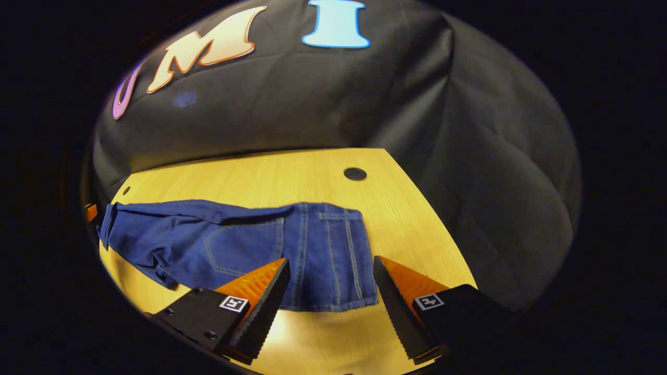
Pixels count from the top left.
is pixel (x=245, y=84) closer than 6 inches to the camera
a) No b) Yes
a)

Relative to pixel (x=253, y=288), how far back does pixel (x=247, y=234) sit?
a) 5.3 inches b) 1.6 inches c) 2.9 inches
a)

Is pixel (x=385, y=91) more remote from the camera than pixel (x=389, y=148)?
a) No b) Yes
a)

